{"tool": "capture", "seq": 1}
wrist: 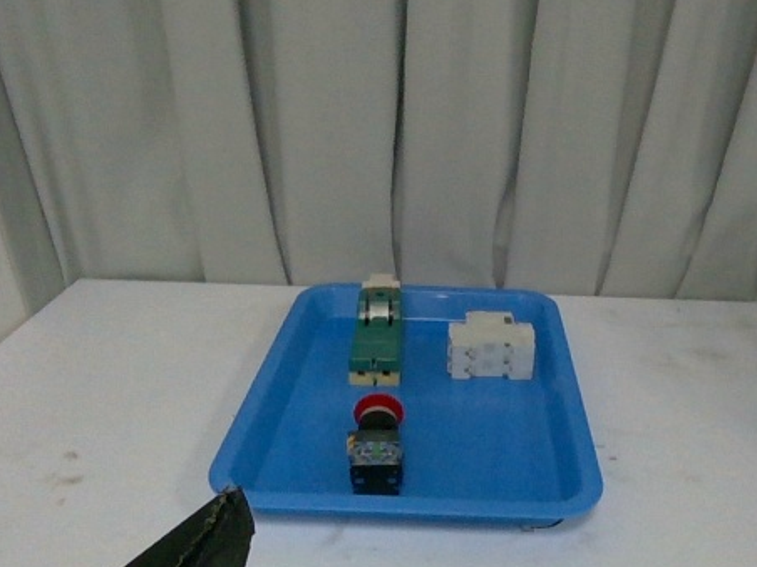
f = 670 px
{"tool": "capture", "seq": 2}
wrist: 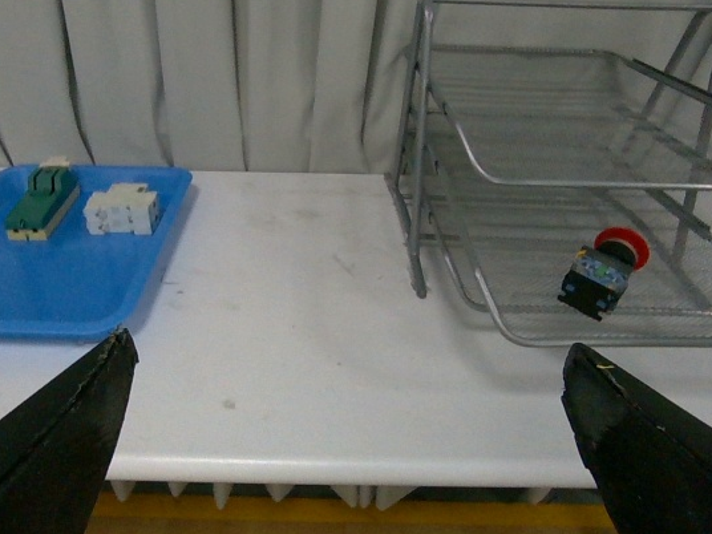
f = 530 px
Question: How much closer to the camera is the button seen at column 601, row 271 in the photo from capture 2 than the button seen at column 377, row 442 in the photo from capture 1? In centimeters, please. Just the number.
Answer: 9.5

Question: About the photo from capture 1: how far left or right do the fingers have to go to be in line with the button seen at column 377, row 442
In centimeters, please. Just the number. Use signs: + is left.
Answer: +5.8

